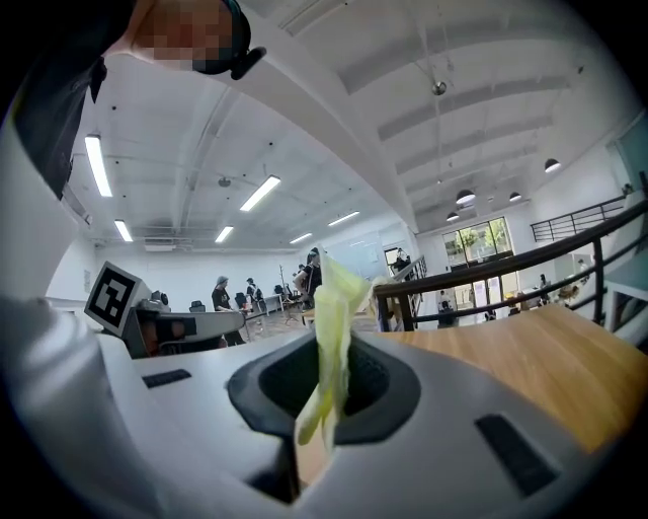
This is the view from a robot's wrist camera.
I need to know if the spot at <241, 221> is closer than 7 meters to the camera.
yes
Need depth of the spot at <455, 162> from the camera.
approximately 3.07 meters
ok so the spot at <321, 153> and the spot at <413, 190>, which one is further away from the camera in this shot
the spot at <413, 190>
